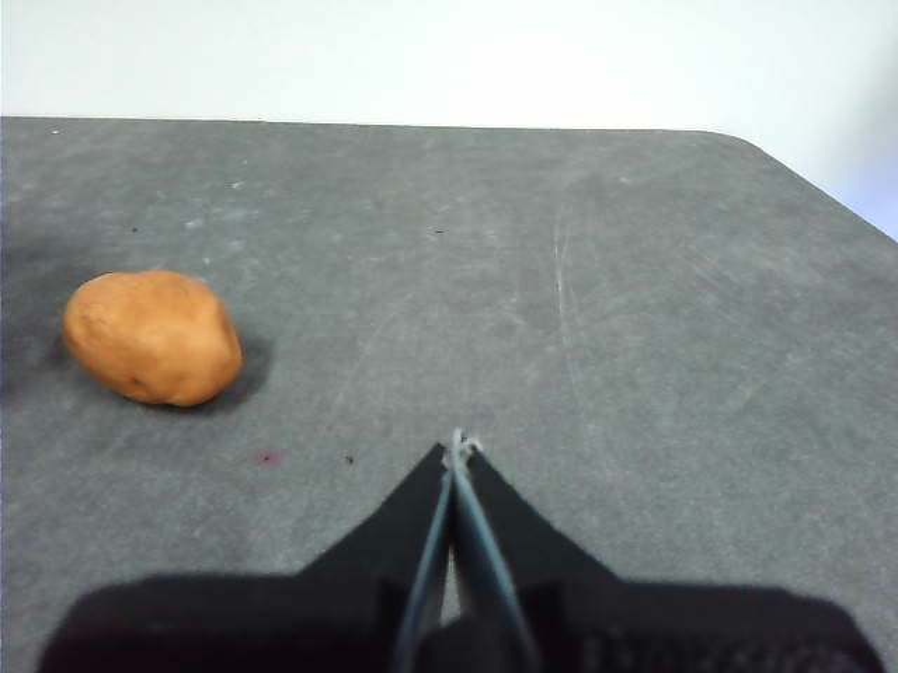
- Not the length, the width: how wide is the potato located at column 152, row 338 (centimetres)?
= 7.9
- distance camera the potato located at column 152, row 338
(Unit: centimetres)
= 28.1
